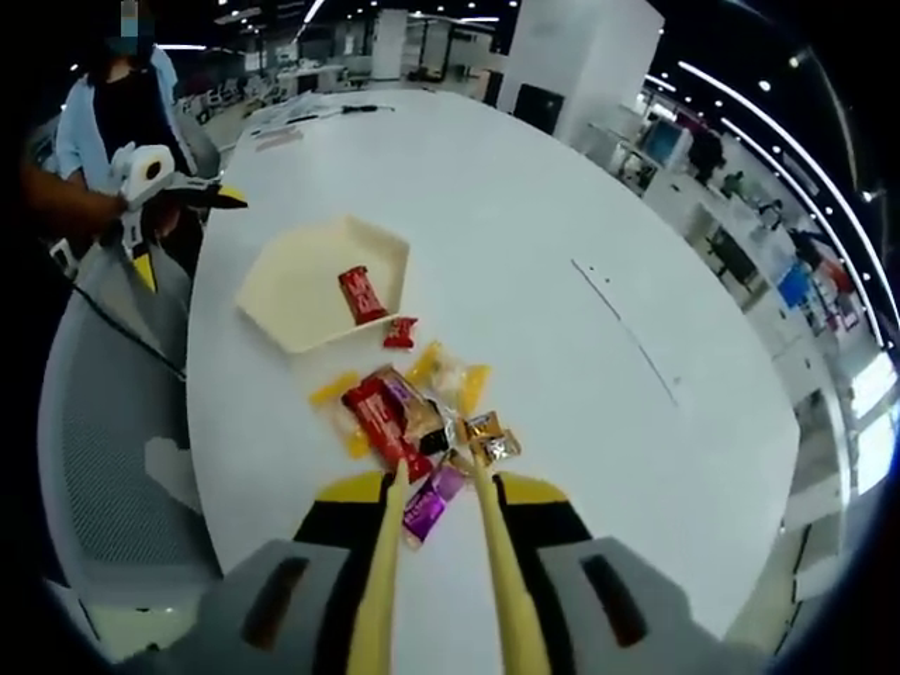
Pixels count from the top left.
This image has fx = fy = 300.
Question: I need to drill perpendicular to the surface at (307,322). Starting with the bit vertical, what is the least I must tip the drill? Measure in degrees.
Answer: 1°

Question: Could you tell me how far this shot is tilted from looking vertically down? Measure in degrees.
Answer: 35°

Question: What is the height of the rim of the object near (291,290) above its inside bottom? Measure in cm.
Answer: 2.6 centimetres

